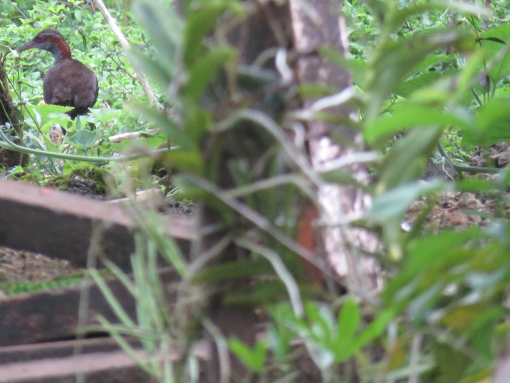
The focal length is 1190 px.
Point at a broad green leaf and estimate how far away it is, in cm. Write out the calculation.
Pixel: (412, 120)
Edges: (364, 128), (466, 116)
Size in the image = √((466 − 364)² + (128 − 116)²) = 103 px
Actual size ≈ 12.5 cm
Distance = focal length × actual size / size in the image = 1190 × 12.5 / 103 = 144.4 cm
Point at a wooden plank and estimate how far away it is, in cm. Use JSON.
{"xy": [11, 317], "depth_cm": 194.1}
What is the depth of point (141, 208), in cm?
161.5
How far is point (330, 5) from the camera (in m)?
1.732
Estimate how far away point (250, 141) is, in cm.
156.2
